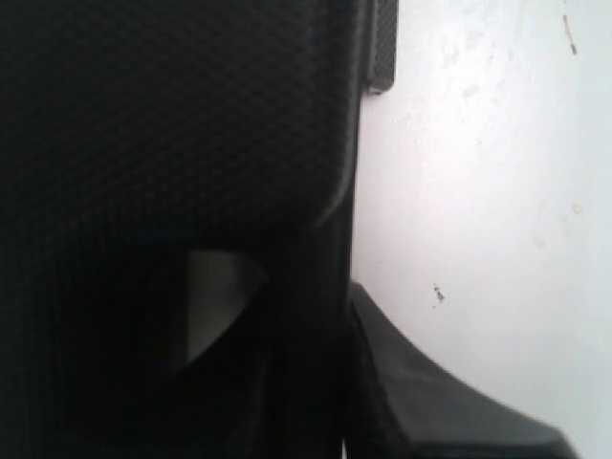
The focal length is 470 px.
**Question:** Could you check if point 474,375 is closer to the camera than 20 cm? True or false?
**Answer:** true

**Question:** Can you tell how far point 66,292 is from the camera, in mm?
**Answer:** 71 mm

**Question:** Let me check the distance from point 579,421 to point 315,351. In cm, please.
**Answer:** 9.1 cm

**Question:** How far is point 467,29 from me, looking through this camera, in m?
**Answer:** 0.113 m

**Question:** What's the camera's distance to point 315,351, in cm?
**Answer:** 8.1 cm

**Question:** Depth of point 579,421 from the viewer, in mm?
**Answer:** 127 mm

